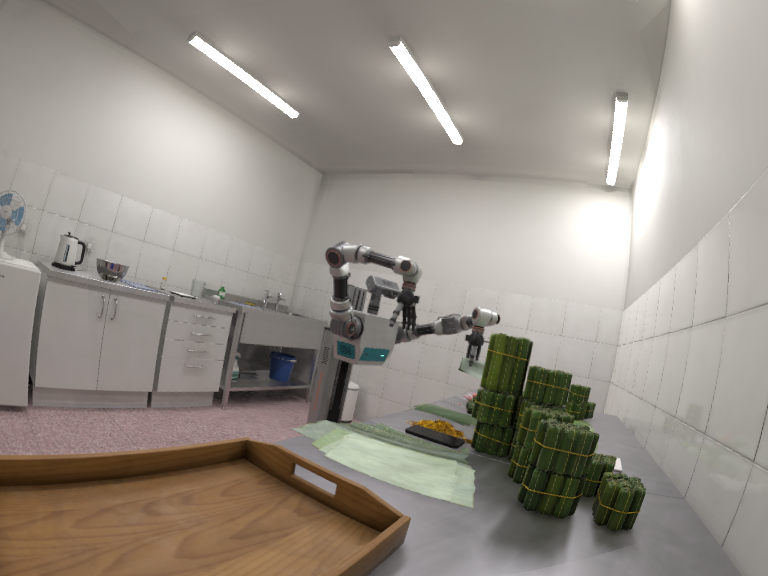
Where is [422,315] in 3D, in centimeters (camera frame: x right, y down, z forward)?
(36.0, 25.7, 350.3)

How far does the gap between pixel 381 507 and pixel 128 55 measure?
3.321 m

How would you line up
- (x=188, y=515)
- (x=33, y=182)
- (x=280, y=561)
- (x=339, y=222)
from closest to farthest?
1. (x=280, y=561)
2. (x=188, y=515)
3. (x=33, y=182)
4. (x=339, y=222)

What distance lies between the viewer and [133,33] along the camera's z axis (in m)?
1.855

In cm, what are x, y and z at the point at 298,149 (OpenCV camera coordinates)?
(-91.0, -147.4, 375.9)

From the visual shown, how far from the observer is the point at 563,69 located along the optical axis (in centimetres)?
171.0

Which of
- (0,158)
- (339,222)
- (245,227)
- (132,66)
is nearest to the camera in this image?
(0,158)

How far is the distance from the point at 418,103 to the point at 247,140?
1.806 m

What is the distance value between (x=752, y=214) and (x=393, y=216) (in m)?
3.416

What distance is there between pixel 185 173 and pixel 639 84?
133.73 inches

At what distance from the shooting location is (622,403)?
1904 mm

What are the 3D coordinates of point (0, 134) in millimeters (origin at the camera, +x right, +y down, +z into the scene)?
(-2511, -1005, 1390)

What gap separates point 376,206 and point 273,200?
1.103 meters

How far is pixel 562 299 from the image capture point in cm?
293.2

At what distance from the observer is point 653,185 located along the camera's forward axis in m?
1.810

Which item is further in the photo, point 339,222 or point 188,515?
point 339,222

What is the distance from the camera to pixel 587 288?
9.333ft

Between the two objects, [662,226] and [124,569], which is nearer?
[124,569]

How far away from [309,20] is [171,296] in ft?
6.672

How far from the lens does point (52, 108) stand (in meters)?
1.683

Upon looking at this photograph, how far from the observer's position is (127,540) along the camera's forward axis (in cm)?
25.6

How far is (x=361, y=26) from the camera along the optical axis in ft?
5.814
